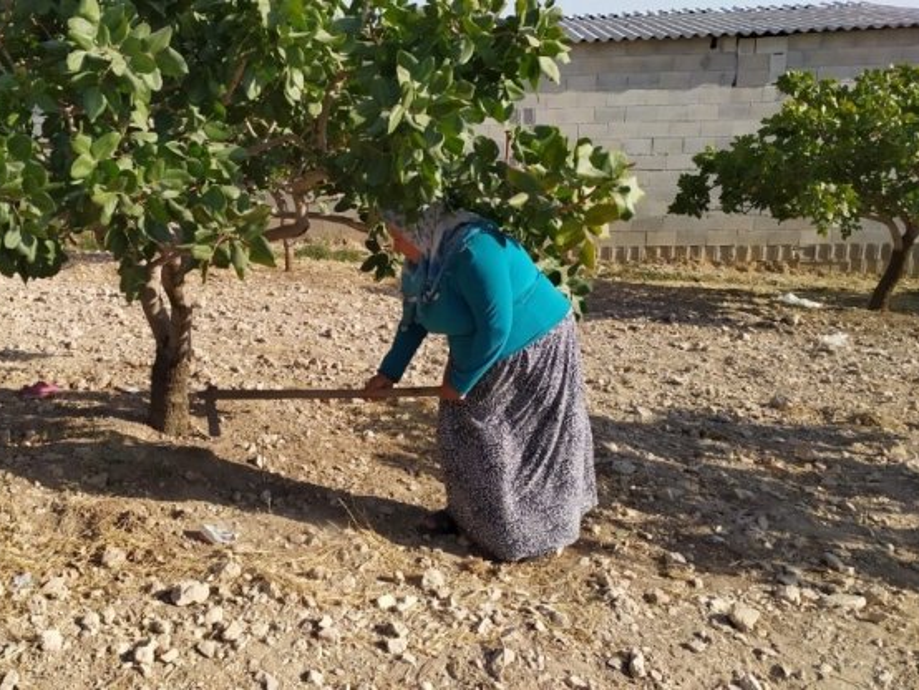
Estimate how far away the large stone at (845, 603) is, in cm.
337.6
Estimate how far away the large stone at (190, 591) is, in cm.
322.9
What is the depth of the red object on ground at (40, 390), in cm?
505.5
